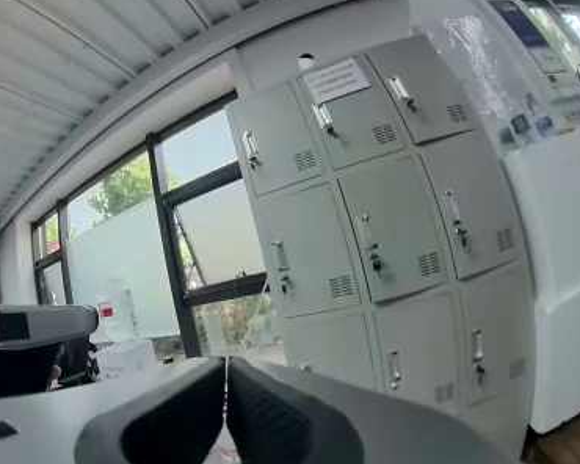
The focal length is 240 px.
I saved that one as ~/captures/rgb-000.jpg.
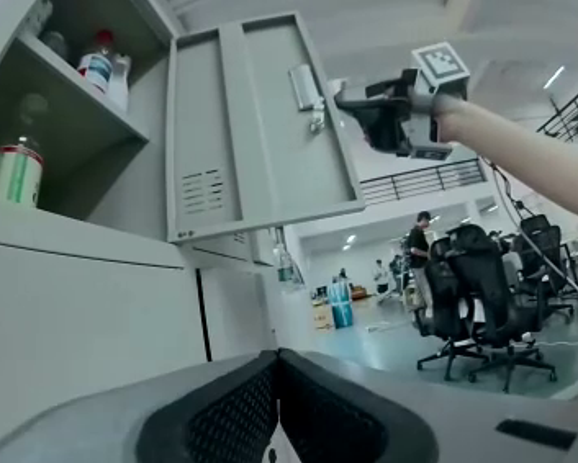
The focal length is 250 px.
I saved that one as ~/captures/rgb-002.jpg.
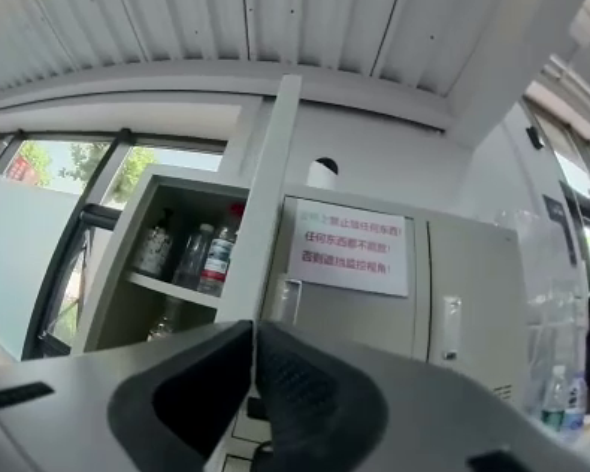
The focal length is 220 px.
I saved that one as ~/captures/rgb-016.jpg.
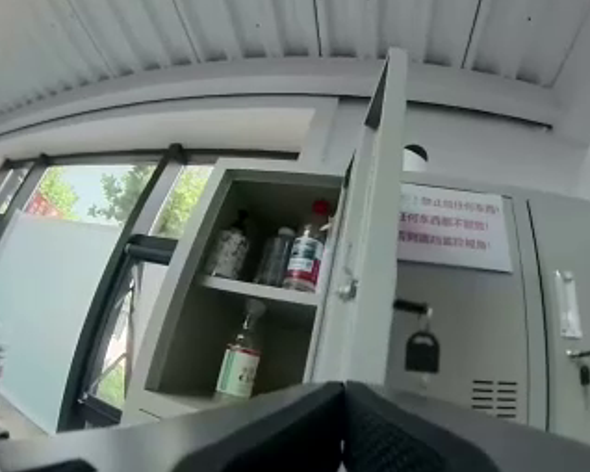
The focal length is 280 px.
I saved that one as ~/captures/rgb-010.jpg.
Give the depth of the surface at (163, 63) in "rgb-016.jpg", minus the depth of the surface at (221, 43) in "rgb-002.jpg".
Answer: 0.63 m
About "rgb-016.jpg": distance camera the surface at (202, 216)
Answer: 0.55 m
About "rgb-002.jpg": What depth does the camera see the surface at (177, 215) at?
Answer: 0.32 m
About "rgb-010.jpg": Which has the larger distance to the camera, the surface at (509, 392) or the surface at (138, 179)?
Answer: The surface at (138, 179)
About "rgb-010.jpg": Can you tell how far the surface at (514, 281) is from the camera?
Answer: 0.34 m
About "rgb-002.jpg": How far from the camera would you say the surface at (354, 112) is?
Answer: 0.37 m
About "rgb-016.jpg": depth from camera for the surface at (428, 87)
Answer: 1.11 m
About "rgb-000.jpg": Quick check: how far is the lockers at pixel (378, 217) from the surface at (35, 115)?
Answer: 2.67 m
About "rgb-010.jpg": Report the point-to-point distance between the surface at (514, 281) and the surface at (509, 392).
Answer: 0.17 m
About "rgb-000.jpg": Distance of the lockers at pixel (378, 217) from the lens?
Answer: 0.78 m
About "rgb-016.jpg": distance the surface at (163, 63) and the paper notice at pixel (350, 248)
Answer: 1.56 m
